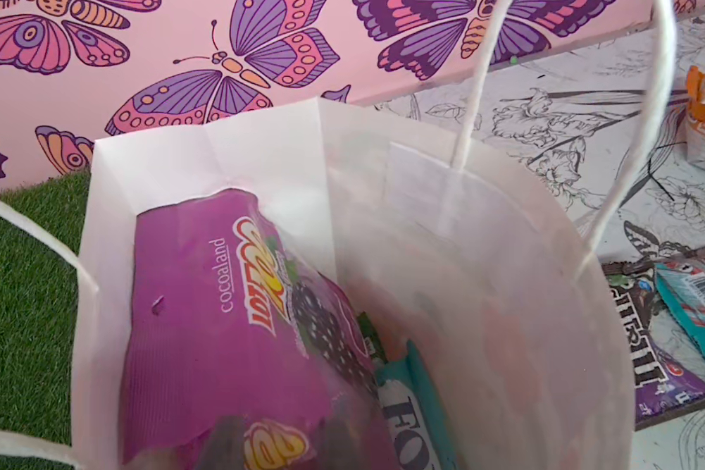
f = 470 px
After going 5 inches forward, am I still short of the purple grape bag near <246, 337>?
No
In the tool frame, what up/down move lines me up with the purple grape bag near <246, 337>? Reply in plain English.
The up/down move of the end effector in its own frame that lines it up with the purple grape bag near <246, 337> is 1.8 inches down.
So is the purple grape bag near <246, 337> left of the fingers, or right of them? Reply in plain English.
From the hand's current position, the purple grape bag near <246, 337> is to the left.
